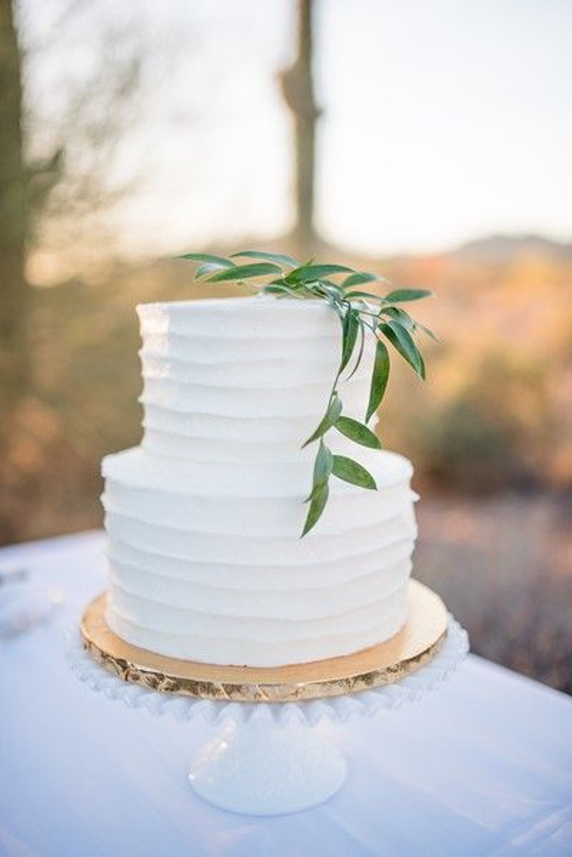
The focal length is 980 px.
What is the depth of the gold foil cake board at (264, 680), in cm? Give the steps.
Endpoints: (84, 648), (447, 634)
True size ≈ 24.3 cm
Size in the image = sqrt((447 - 84)^2 + (648 - 634)^2) = 363 px
Depth = focal length * true size / size in the image = 980 * 24.3 / 363 = 65.6 cm
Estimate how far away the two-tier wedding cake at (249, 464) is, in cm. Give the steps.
Endpoints: (258, 297), (258, 666)
True size ≈ 24.9 cm
Size in the image = 666 - 297 = 369 px
Depth = focal length * true size / size in the image = 980 * 24.9 / 369 = 66.1 cm
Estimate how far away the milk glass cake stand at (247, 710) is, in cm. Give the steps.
Endpoints: (73, 670), (468, 650)
True size ≈ 27.7 cm
Size in the image = sqrt((468 - 73)^2 + (670 - 650)^2) = 396 px
Depth = focal length * true size / size in the image = 980 * 27.7 / 396 = 68.6 cm
